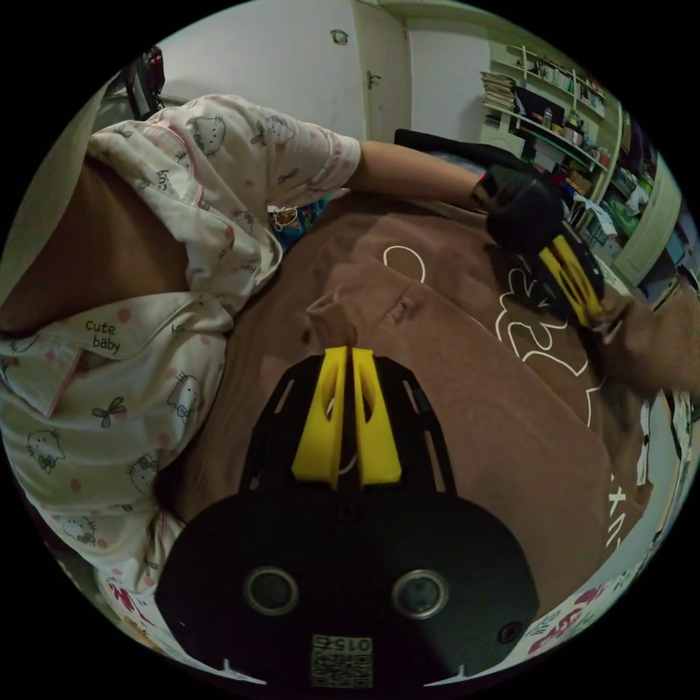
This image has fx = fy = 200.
The distance between the camera and pixel (164, 356) comes out to 16.9 cm.
The distance between the camera and pixel (223, 421) comes out to 22.2 cm.
The distance between the camera and pixel (379, 463) comes out to 6.2 cm.
The distance between the camera and pixel (178, 425) comes out to 18.2 cm.
The distance between the camera and pixel (186, 417) comes out to 19.2 cm.
The distance between the camera and pixel (187, 467) comes out to 21.0 cm.
The depth of pixel (246, 424) is 21.4 cm.
